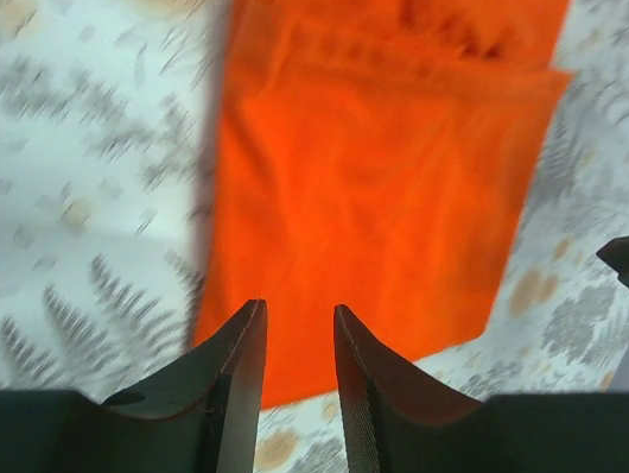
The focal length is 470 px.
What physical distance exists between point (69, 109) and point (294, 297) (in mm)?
127

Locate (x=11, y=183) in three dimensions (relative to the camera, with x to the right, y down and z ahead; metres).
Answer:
(-0.100, -0.017, 0.149)

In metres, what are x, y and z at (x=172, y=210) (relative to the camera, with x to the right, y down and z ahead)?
(-0.057, -0.010, 0.186)

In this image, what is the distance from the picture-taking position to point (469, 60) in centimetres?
21.3

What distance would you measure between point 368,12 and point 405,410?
170mm

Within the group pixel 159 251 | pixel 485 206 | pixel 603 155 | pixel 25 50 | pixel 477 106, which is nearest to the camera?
pixel 25 50

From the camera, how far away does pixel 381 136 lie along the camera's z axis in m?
0.220

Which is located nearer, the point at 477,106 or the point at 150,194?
the point at 150,194

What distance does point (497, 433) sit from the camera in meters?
0.032

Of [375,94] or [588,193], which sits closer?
[375,94]

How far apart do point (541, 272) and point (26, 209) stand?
15.37 inches

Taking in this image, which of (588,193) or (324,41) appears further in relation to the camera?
(588,193)

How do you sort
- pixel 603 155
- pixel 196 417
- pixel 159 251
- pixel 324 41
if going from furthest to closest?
pixel 603 155
pixel 159 251
pixel 324 41
pixel 196 417

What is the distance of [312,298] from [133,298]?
88 mm

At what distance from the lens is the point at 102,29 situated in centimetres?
15.2

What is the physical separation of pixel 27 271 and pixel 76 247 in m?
0.018

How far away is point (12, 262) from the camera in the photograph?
0.514 ft

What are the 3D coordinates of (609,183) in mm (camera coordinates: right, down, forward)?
(267, -48, 428)

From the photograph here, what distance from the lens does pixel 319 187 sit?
0.211 m

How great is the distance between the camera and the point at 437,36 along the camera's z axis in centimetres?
20.8

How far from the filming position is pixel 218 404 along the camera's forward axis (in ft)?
0.233

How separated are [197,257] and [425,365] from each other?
0.703 feet

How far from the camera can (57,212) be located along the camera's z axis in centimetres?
16.1
